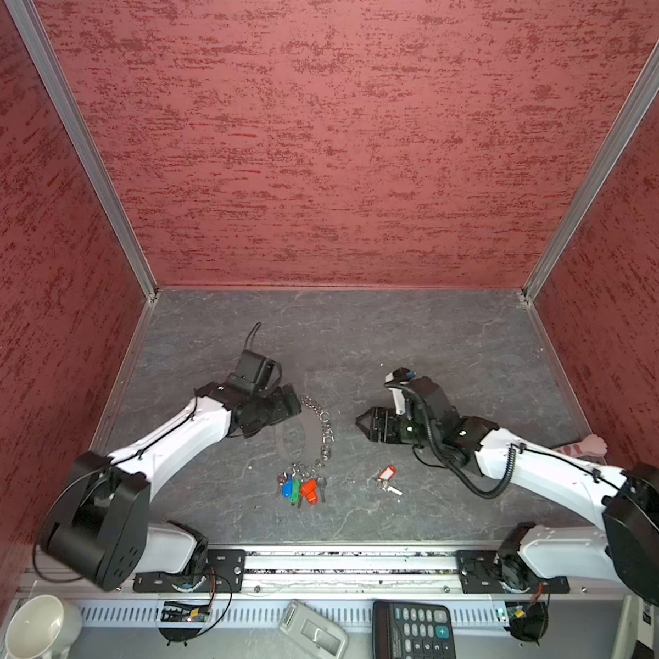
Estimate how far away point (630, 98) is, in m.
0.84
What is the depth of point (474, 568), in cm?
75.2
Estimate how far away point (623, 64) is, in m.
0.81
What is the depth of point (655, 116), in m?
0.82
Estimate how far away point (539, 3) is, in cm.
72.1
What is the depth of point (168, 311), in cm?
117.9
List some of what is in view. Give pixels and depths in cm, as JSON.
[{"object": "black desk calculator", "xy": [400, 630], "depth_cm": 67.5}, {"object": "grey plastic device", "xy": [320, 634], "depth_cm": 68.1}, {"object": "red key tag with key", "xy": [389, 473], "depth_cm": 87.3}]
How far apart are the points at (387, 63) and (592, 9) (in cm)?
37.9
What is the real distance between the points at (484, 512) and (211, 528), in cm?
56.2
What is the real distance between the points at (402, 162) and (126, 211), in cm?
73.1
